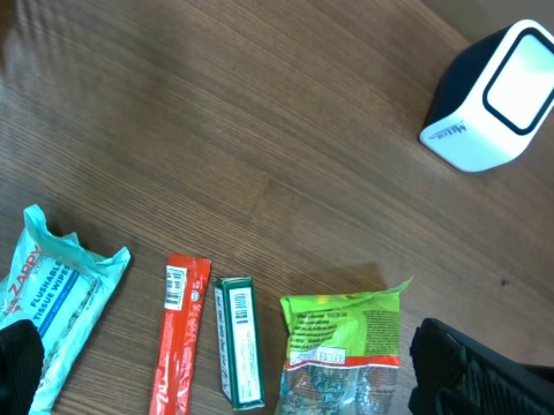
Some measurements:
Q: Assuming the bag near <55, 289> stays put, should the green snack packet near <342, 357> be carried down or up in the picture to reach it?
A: up
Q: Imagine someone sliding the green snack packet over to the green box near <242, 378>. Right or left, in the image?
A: left
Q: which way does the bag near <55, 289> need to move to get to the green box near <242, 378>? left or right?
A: right
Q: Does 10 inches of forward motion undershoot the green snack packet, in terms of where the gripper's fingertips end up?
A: no
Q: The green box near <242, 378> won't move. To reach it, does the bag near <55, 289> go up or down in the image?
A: down
